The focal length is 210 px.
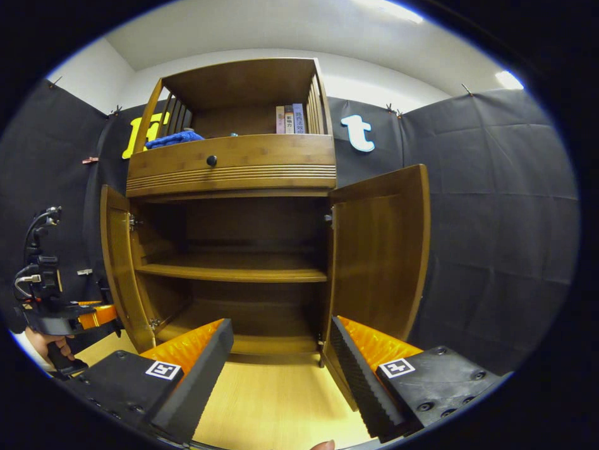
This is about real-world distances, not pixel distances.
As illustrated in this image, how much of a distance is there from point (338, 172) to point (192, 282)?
38.21 inches

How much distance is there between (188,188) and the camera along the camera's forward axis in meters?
0.412

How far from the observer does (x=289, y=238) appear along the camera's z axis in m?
0.845

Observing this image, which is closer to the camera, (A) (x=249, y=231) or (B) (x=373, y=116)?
(A) (x=249, y=231)

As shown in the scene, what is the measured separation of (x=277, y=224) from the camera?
837 mm

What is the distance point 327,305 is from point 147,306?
1.726 ft

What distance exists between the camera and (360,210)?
12.99 inches

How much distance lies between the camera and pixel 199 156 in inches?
16.45

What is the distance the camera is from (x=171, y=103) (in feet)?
1.915

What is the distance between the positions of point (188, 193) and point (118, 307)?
375mm

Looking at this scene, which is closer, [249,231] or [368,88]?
[249,231]

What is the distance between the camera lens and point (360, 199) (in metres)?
0.328

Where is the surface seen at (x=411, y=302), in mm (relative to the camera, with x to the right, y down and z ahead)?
(131, 98, 193)

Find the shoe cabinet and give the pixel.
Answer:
(234, 250)

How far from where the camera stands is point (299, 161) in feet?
1.469

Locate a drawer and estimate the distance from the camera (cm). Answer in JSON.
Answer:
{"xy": [234, 162], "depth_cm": 43.1}

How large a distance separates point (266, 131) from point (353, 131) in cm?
55.6

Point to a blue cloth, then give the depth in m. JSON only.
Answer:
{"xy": [174, 138], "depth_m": 0.441}

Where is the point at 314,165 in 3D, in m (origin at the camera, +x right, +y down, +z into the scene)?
(0.036, -0.156, 0.451)

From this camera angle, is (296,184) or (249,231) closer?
(296,184)
